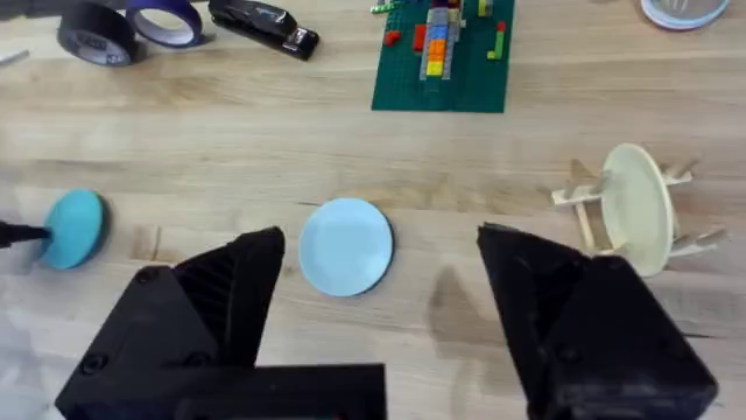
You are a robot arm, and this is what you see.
A gripper closing on the pale blue plate near [345, 246] needs an opening of about 11.4 cm.
